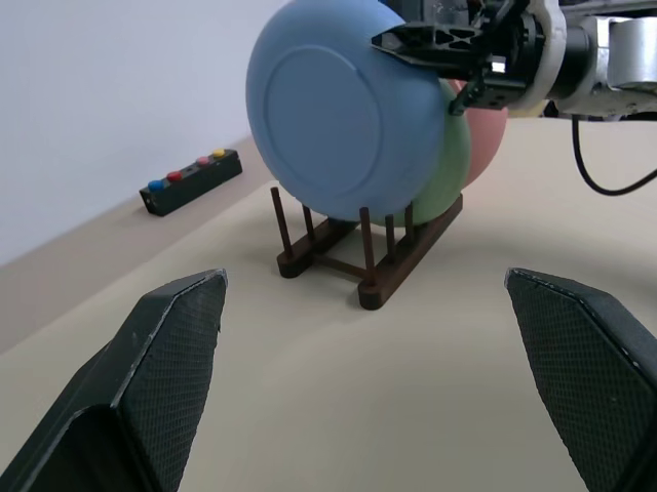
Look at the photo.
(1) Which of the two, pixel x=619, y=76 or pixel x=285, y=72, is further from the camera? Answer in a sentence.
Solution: It's pixel x=285, y=72.
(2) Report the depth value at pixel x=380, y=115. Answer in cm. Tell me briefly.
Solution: About 29.3 centimetres from the camera.
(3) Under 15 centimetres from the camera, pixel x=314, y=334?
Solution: No
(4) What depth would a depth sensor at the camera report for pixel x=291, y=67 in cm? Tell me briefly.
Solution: Looks like 31.0 centimetres.
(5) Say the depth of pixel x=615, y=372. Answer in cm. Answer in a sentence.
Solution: It's 6.4 centimetres away.
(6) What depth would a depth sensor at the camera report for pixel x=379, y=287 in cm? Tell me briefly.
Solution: Depth: 34.5 centimetres.
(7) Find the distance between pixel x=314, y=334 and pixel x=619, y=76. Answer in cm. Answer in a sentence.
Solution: My estimate is 27.9 centimetres.
